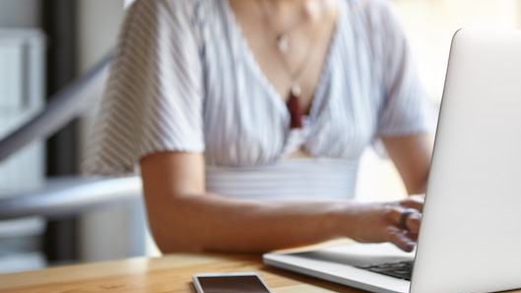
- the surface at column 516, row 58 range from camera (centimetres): 120
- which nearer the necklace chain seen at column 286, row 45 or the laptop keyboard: laptop keyboard
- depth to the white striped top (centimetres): 174
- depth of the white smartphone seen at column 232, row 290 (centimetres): 125
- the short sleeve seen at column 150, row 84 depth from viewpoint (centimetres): 167
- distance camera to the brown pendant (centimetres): 176
